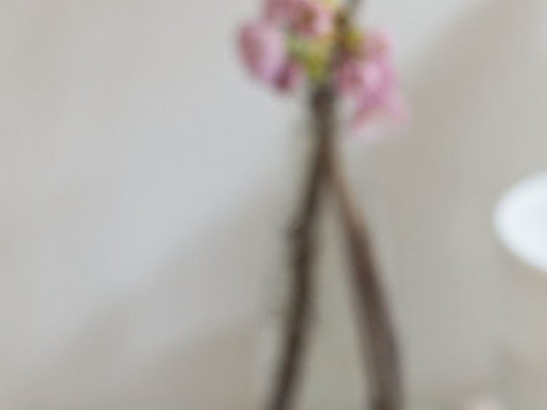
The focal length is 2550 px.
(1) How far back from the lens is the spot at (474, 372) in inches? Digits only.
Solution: 34.5
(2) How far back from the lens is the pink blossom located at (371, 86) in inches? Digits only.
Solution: 28.6
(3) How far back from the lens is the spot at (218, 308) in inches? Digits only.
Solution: 32.8
